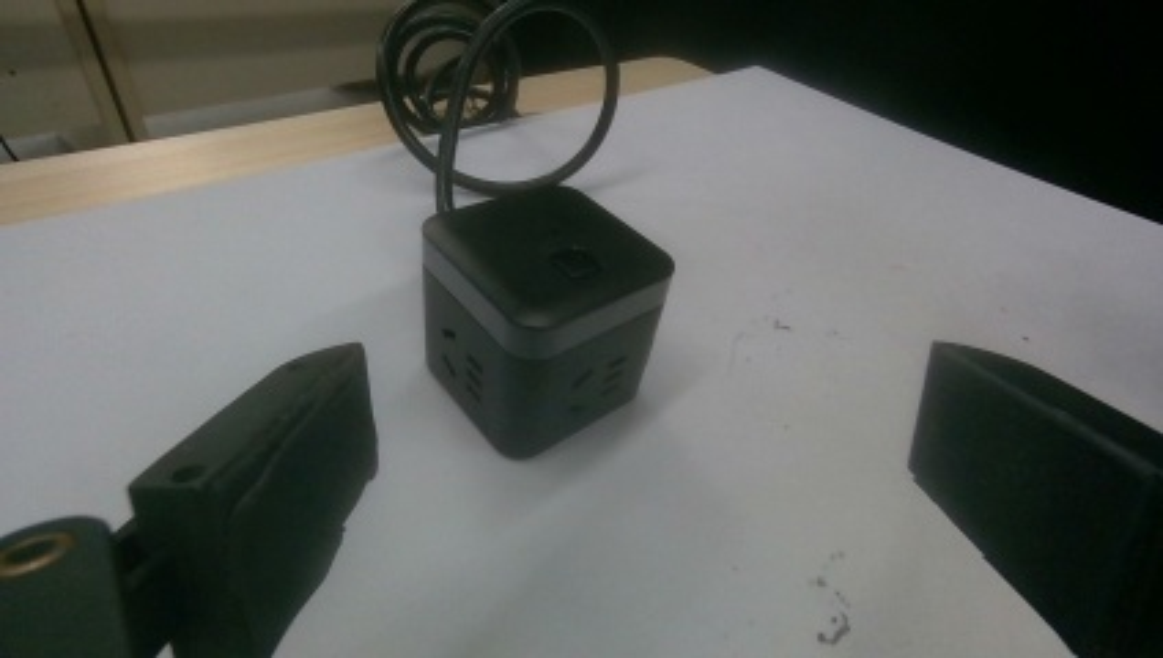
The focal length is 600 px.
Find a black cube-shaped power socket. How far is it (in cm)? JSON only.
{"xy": [547, 281], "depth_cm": 16.3}
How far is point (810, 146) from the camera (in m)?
0.423
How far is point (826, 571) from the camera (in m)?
0.174
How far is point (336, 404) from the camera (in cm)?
7.5
